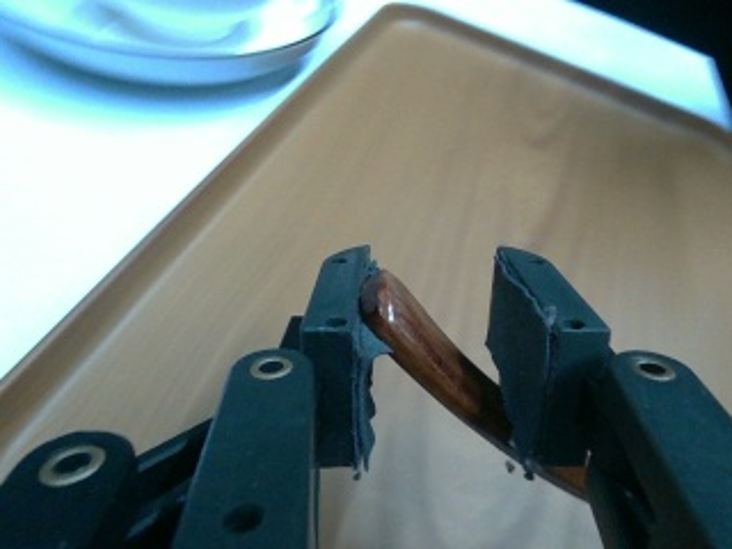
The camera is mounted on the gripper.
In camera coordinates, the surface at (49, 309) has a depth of 15.4 cm.
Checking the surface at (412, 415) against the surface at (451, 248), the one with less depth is the surface at (412, 415).
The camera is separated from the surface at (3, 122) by 20.3 cm.
